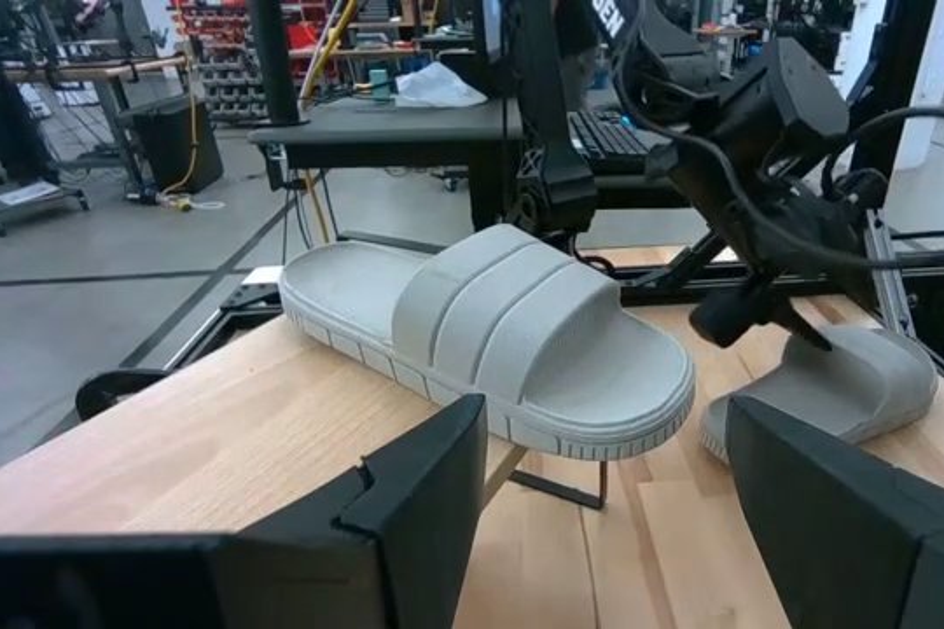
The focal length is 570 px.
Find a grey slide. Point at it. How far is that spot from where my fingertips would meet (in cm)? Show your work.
Where the fingertips would meet: pixel (609, 418), depth ≈ 11.0 cm
Grey slide: pixel (857, 390), depth ≈ 45.9 cm
Ahead = object depth − fingertip depth = 45.9 − 11.0 = 34.9 cm
Right of the fingertips ≈ 23.5 cm
Down from the fingertips ≈ 3.9 cm
Total distance = √(ahead² + right² + down²) = √(34.9² + 23.5² + 3.9²) = 42.3 cm
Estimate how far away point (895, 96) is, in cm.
57.3
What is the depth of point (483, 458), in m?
0.101
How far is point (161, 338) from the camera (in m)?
2.199
